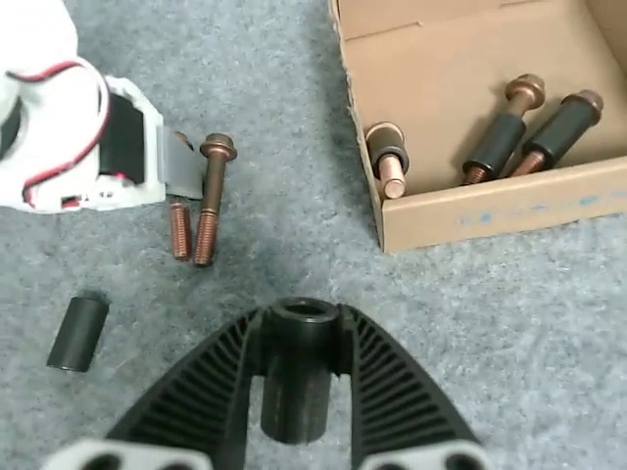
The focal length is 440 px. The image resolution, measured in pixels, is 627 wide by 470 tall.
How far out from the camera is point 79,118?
15.2 cm

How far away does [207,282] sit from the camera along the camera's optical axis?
22.9 centimetres

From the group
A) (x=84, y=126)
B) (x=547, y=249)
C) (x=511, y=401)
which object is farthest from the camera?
(x=547, y=249)

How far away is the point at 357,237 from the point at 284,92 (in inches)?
4.27

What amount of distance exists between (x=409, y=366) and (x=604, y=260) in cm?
15.7

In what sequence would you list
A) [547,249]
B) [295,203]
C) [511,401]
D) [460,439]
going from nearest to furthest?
[460,439] → [511,401] → [547,249] → [295,203]

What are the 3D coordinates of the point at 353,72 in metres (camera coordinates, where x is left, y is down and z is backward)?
(-0.018, -0.099, -0.270)

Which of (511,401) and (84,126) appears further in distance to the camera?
(511,401)

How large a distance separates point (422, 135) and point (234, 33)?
0.493 ft

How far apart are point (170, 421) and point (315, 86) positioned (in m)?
0.230

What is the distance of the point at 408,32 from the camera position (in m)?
0.275

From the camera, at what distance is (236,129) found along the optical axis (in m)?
0.266

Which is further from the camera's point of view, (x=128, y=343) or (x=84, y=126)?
(x=128, y=343)

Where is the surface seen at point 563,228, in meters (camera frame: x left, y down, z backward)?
(-0.116, -0.003, -0.215)

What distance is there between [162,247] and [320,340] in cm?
15.4

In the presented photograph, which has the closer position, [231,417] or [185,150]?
[231,417]

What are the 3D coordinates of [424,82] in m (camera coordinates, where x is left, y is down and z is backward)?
(-0.059, -0.089, -0.259)

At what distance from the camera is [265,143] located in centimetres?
26.0

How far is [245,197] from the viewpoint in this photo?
0.246 metres

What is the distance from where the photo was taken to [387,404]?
3.51 inches

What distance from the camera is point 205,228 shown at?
232 mm

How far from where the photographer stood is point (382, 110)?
0.256 m

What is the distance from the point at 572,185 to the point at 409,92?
0.375 ft
